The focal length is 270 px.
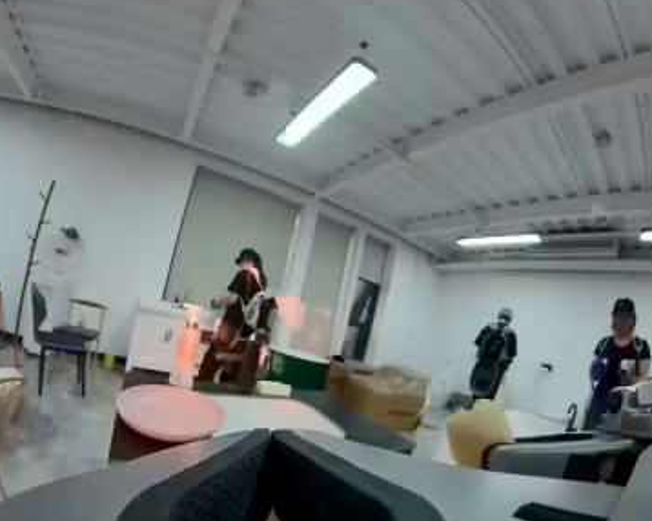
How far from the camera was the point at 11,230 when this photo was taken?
1.745m

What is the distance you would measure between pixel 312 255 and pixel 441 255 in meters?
2.792

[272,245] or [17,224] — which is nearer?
[17,224]

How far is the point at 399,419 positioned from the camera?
109.91 inches

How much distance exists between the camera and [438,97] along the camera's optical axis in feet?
6.942

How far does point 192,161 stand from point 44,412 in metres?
3.042

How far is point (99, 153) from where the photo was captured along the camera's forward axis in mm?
2395

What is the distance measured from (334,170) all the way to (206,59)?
2101 millimetres

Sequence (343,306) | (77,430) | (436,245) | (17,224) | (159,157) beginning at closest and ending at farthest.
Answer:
(77,430), (17,224), (159,157), (343,306), (436,245)

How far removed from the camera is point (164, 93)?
2.301 meters

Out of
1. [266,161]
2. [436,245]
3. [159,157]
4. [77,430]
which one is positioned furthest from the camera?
[436,245]

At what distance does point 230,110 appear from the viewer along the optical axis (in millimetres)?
2595

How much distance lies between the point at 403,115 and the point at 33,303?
3298 millimetres

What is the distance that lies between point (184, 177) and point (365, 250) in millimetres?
3028

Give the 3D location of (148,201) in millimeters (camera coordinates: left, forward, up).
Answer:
(1983, 2730, 735)

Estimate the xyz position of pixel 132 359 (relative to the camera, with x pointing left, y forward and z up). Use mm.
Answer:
(1797, 2065, -917)

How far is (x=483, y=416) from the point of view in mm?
181

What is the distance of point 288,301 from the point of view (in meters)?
3.691

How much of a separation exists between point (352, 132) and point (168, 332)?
8.924 feet

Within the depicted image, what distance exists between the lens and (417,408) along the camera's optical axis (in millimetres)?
2849

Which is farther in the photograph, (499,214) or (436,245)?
(436,245)

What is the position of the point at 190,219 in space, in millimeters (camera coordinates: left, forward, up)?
(1607, 3065, 531)

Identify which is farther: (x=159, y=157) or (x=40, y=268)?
(x=159, y=157)
